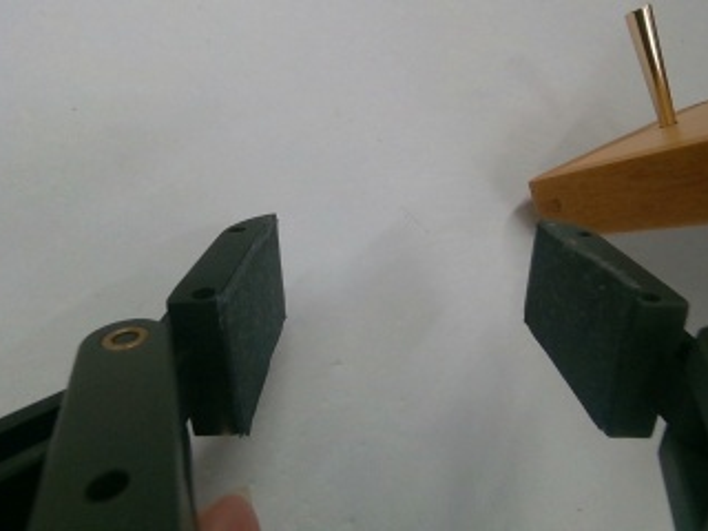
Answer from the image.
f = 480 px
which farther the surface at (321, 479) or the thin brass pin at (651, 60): thin brass pin at (651, 60)
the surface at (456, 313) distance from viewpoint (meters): 0.134
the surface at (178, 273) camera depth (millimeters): 119
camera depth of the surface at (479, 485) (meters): 0.111
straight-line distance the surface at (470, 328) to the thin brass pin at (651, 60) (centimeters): 12.7
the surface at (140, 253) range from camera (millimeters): 120
